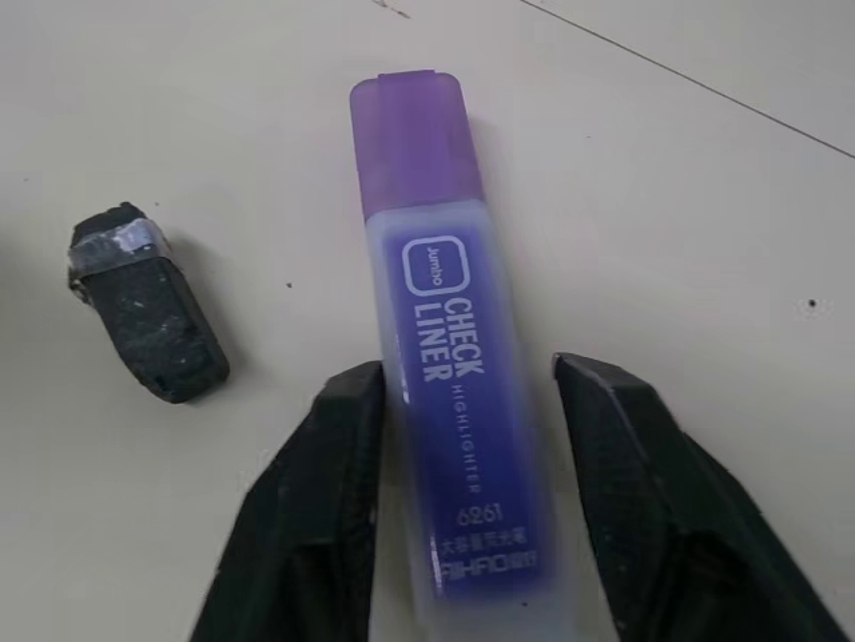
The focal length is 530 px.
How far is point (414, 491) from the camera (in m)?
0.088
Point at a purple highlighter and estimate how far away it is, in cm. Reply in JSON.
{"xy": [436, 308], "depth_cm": 9.7}
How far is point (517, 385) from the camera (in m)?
0.094
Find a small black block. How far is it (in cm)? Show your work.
Pixel: (147, 323)
Endpoints: (93, 216), (188, 400)
Apparent span = sqrt((188 - 93)^2 + (400 - 216)^2) = 207 px
Real span: about 4.2 cm
Distance from the camera = focal length * real span / apparent span = 530 * 4.2 / 207 = 10.8 cm
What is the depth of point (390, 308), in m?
0.098
